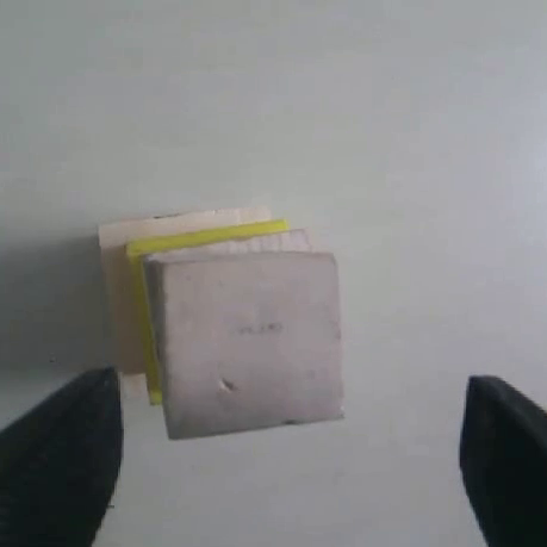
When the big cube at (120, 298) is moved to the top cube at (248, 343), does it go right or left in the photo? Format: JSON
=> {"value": "right"}
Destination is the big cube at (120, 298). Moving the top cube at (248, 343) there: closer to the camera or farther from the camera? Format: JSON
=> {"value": "farther"}
